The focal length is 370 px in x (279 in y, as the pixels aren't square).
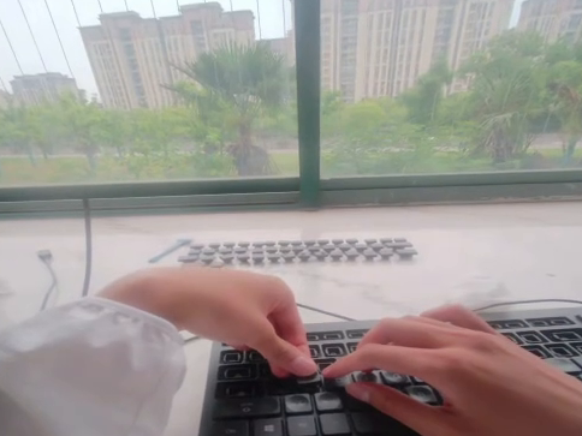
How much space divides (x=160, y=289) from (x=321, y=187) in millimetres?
642

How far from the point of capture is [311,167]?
2.473ft

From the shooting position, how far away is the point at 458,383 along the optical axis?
0.164m

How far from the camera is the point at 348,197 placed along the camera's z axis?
2.634ft

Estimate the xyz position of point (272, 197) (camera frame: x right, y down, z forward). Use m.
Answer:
(-0.039, -0.053, 0.809)

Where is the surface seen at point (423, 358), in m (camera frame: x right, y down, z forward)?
(0.068, 0.093, 0.175)

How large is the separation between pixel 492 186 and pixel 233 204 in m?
0.550

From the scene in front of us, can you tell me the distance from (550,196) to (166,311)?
35.55 inches

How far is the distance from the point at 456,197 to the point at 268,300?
27.55 inches

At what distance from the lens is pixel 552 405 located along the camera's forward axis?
0.152 m

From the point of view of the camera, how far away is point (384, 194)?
809 mm

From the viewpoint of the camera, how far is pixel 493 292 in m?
0.324

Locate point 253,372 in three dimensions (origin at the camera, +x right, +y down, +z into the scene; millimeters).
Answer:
(-26, 141, 236)

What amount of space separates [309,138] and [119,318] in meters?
0.631

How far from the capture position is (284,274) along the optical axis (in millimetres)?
454

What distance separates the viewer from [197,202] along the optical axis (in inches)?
35.44

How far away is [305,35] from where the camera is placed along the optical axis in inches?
26.27
